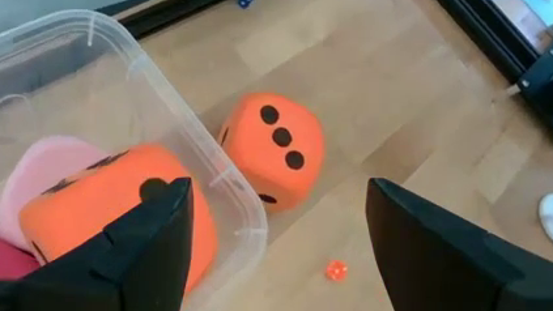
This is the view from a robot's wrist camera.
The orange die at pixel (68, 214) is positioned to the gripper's left.
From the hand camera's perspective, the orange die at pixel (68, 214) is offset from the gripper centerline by 5.3 cm down.
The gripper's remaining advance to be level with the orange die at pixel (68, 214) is 7.5 cm.
